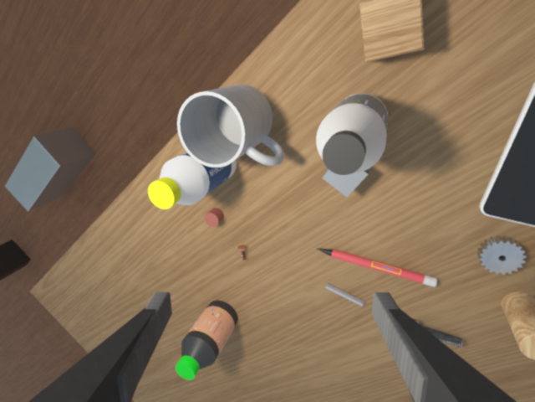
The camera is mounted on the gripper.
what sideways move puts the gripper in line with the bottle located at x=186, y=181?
left: 8.8 cm

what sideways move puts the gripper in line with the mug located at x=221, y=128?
left: 6.2 cm

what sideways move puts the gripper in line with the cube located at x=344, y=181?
right: 7.9 cm

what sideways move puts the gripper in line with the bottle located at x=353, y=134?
right: 5.8 cm

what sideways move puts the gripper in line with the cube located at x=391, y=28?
right: 10.1 cm

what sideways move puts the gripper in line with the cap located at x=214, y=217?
left: 7.8 cm

